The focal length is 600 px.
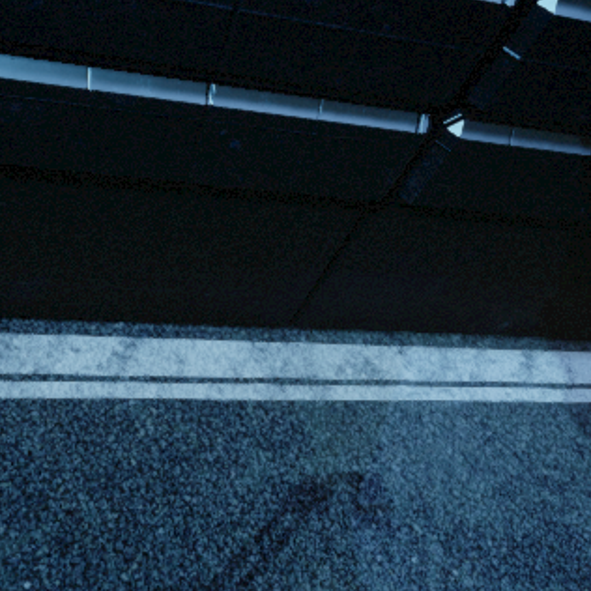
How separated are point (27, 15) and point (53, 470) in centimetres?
370

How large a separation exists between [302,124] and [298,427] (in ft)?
10.7

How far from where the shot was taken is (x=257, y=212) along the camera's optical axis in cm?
510

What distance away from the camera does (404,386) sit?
7041 mm

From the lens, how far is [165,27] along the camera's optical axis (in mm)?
3353

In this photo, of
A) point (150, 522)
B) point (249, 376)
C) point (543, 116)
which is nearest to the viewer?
point (543, 116)

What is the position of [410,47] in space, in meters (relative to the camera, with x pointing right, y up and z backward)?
(0.65, 1.45, -3.84)

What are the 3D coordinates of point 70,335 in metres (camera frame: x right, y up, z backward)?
(-2.32, -0.42, -5.85)

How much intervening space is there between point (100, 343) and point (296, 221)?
2.38 metres

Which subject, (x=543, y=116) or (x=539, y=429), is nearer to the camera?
(x=543, y=116)

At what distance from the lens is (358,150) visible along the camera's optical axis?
4.45m

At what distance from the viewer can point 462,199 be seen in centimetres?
515

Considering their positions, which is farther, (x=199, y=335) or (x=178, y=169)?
(x=199, y=335)

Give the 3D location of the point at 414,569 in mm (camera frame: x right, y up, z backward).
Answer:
(1114, -2653, -5814)

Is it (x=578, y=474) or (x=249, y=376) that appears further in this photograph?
(x=578, y=474)

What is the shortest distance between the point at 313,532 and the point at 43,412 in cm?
281

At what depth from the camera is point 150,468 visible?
5.39 metres

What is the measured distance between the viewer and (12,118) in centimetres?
359

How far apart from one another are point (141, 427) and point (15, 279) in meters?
1.83

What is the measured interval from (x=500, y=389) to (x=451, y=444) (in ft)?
3.66

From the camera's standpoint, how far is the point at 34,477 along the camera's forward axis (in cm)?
495

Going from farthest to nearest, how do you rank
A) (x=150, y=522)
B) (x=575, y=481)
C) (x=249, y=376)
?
(x=575, y=481) > (x=249, y=376) > (x=150, y=522)

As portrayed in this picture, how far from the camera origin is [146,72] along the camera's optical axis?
3.68 metres
